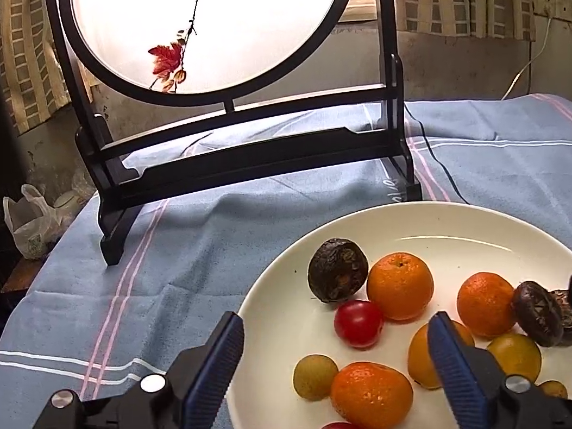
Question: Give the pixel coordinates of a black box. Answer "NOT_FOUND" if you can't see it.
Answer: NOT_FOUND

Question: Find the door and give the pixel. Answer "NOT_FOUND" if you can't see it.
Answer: NOT_FOUND

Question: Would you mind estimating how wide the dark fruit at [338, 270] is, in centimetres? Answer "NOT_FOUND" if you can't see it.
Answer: 3.8 cm

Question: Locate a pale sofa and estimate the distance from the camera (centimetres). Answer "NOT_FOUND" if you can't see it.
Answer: NOT_FOUND

